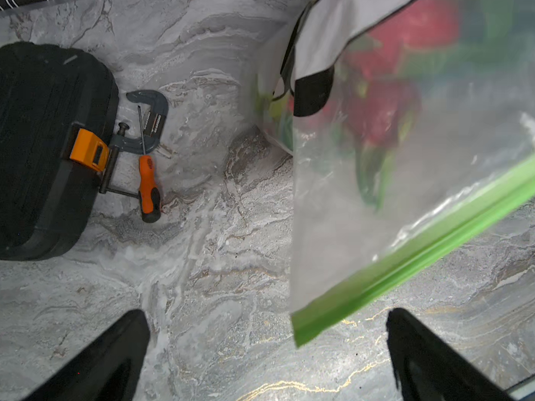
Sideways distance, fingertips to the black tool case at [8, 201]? left 0.282 m
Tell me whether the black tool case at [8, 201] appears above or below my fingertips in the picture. above
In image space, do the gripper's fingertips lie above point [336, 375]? yes
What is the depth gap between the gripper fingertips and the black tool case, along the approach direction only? roughly 0.175 m
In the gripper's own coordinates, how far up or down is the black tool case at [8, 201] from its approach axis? down 0.054 m
